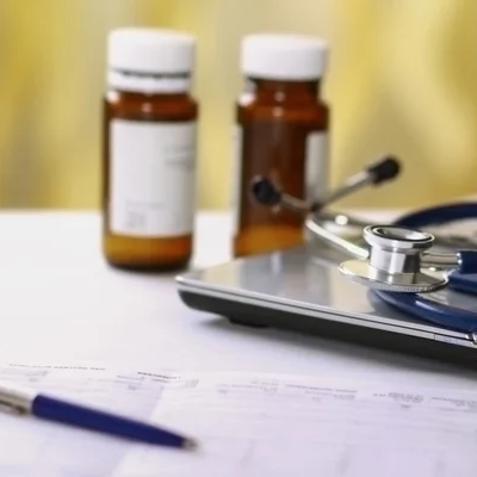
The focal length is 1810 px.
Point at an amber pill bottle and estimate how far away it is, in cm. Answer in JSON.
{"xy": [149, 150], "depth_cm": 84.6}
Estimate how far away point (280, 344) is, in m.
0.758
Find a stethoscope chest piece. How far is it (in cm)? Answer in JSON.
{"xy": [394, 261], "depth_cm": 73.1}
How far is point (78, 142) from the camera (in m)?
1.107
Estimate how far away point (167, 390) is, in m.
0.692
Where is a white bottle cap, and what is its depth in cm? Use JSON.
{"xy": [284, 56], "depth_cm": 85.6}
